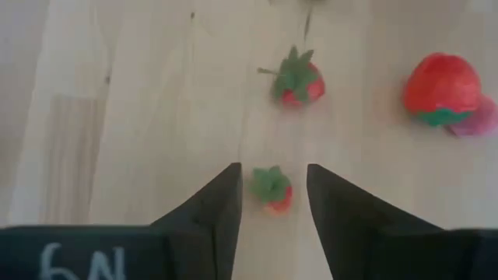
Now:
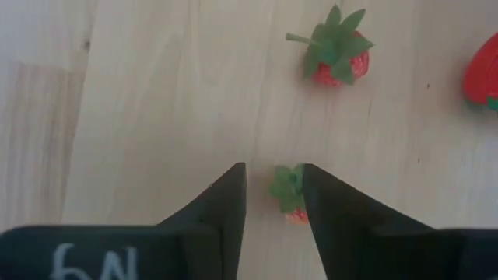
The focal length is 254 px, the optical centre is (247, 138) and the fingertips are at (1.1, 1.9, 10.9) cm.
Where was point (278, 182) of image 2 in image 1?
[258, 180]
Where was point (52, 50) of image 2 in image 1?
[82, 84]
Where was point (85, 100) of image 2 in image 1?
[107, 121]
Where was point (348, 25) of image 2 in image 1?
[302, 60]
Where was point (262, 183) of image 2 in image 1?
[246, 181]
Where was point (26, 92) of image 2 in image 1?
[61, 116]
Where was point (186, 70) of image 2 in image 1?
[184, 98]
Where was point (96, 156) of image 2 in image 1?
[116, 165]
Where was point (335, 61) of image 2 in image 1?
[295, 87]
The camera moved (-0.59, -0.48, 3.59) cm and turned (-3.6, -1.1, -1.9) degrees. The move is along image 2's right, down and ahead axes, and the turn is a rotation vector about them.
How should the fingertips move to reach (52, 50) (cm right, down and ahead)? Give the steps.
Match in image 1: (82, 84)
Lens distortion: small
Without the rotation = (82, 84) rotated by (3.6, 1.1, 1.9) degrees = (88, 62)
Shift in x = 88 − 52 = 36 px
Pixels from centre = 88 − 247 = -159 px
Depth = (focal length × move right − pixels from centre × move ahead) / shift = (254 × (-0.59) − (-159) × 3.59) / 36 = (-149.86 − (-570.81)) / 36 = 420.95 / 36 = 11.7 cm
Right of the camera = (x − centre x) × depth / focal length = (52 − 247) × 11.7 / 254 = -9.0 cm
Down from the camera = (y − centre y) × depth / focal length = (50 − 138) × 11.7 / 254 = -4.1 cm
From the fingertips = (right, down, depth) − fingertips = (-9.0, -4.1, 11.7) − (1.1, 1.9, 10.9) = (-10.1, -6.0, 0.8) cm
Is that point where the fingertips would close? no
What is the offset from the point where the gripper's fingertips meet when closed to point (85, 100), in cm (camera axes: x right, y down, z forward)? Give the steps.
Match in image 1: (107, 121)
Lens distortion: small
Without the rotation = (107, 121) rotated by (3.6, 1.1, 1.9) degrees = (113, 101)
Shift in x = 113 − 85 = 28 px
Pixels from centre = 113 − 247 = -134 px
Depth = (focal length × move right − pixels from centre × move ahead) / shift = (254 × (-0.59) − (-134) × 3.59) / 28 = (-149.86 − (-481.06)) / 28 = 331.2 / 28 = 11.8 cm
Right of the camera = (x − centre x) × depth / focal length = (85 − 247) × 11.8 / 254 = -7.5 cm
Down from the camera = (y − centre y) × depth / focal length = (100 − 138) × 11.8 / 254 = -1.8 cm
From the fingertips = (right, down, depth) − fingertips = (-7.5, -1.8, 11.8) − (1.1, 1.9, 10.9) = (-8.6, -3.7, 0.9) cm
Is that point where the fingertips would close? no
